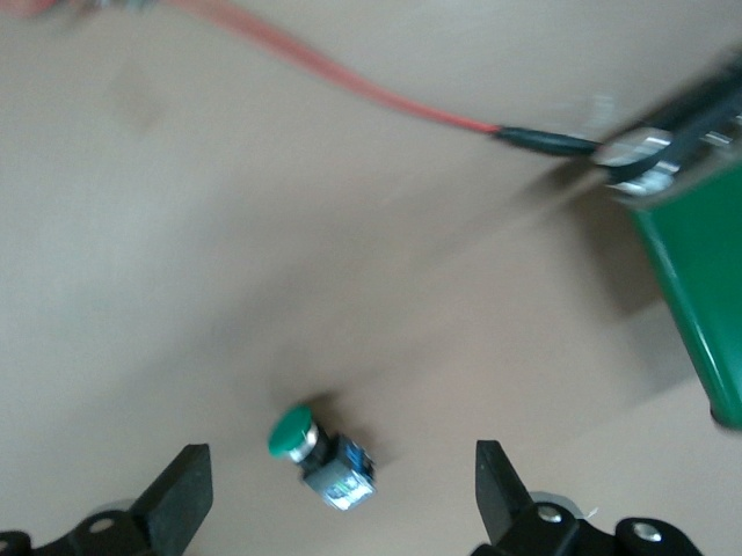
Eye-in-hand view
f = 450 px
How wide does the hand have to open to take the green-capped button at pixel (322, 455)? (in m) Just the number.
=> 0.041
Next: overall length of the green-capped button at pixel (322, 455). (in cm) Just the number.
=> 8.2
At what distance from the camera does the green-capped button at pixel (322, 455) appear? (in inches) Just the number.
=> 12.1
